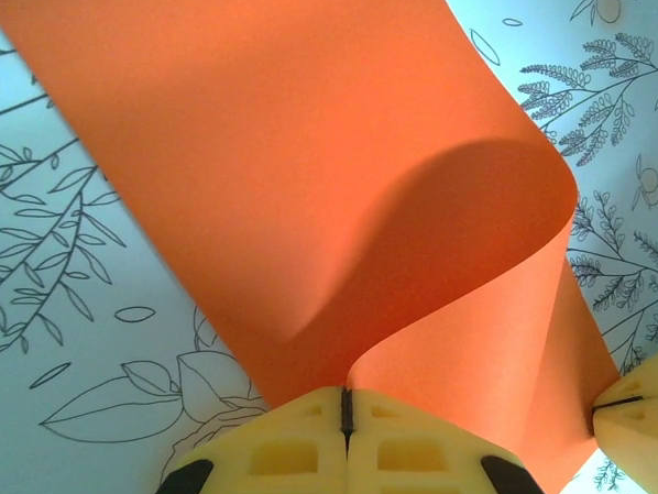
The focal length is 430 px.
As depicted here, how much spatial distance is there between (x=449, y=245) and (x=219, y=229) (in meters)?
0.060

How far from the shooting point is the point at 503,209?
120 mm

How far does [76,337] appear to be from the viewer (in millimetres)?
86

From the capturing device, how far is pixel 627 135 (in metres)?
0.144

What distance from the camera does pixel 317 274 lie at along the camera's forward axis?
4.05 inches

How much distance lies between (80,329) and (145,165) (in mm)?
36

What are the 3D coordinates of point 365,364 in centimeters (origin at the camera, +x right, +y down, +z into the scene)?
(0.9, 2.7, 9.9)

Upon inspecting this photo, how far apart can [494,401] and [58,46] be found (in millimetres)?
125

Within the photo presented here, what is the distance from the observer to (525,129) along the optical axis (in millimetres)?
124

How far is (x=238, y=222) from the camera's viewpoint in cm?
9.7

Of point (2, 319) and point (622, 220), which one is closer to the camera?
point (2, 319)

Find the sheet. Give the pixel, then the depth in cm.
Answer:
(313, 176), 10.3 cm

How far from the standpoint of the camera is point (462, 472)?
59 millimetres

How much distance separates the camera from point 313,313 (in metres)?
0.103

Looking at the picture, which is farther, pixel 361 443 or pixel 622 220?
pixel 622 220

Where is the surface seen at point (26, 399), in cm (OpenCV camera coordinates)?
(-5.9, 3.0, 8.3)

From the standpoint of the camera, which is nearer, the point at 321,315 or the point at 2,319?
the point at 2,319

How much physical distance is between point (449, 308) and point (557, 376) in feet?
0.187
